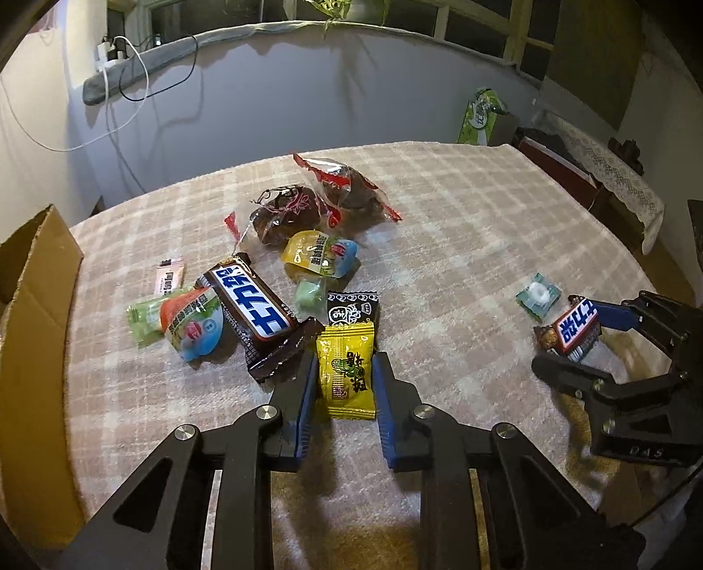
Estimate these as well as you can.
Question: Identify the one closer to the camera: the checked cloth at (461, 227) or the spot at (532, 395).
Answer: the spot at (532, 395)

Question: Would you say the yellow candy packet at (347, 372) sits under 8 cm away from the camera?
Answer: no

Question: How far is the spot at (483, 295) from where the picture was taken? In cm, please.
Answer: 16.7 cm

